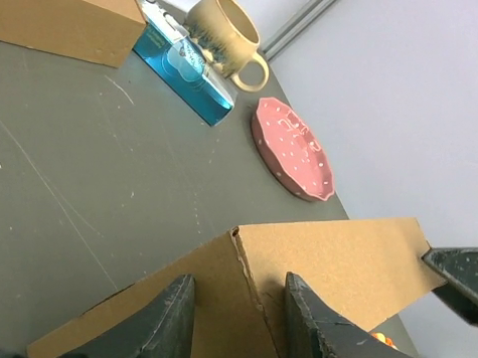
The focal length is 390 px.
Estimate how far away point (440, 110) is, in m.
0.68
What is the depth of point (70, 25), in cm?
35.5
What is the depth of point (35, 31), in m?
0.34
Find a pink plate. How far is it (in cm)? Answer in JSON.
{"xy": [289, 148], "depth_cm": 65.3}
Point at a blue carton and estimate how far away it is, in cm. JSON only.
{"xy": [164, 46], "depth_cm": 47.0}
